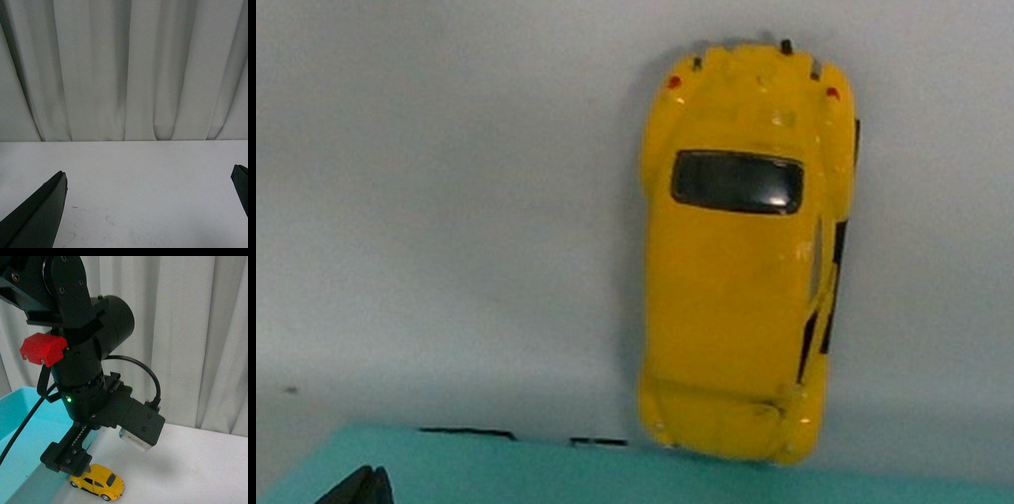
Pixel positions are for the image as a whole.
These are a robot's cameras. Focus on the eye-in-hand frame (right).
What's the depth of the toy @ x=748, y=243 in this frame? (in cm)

15.9 cm

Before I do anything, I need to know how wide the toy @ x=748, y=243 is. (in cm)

4.3 cm

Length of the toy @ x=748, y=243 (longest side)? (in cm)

9.6 cm

